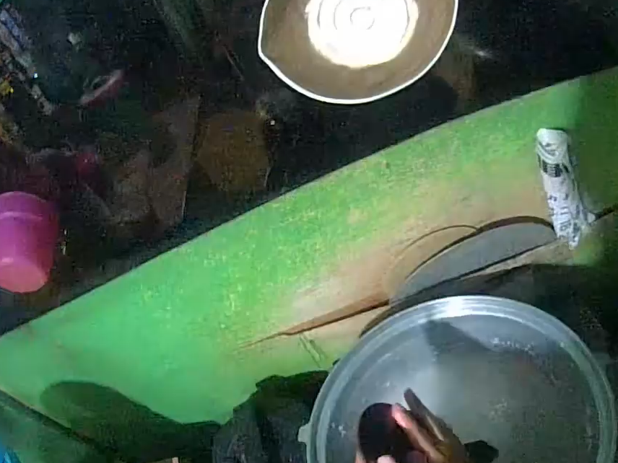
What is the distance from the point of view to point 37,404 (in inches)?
42.12

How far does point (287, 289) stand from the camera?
0.795m

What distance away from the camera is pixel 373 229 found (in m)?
0.734

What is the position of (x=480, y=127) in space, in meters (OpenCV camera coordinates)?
(0.261, -0.163, 0.638)

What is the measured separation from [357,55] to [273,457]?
0.703m

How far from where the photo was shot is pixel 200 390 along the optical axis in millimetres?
1024

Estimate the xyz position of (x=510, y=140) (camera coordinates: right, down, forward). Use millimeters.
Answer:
(324, -151, 659)

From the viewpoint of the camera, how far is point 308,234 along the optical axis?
709 mm

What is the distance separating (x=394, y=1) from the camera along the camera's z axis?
1.489 feet

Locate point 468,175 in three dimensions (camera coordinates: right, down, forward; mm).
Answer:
(262, -94, 698)

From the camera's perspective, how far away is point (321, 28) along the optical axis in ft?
1.583

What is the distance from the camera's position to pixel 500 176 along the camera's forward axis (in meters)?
0.710

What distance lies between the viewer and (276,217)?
2.217ft
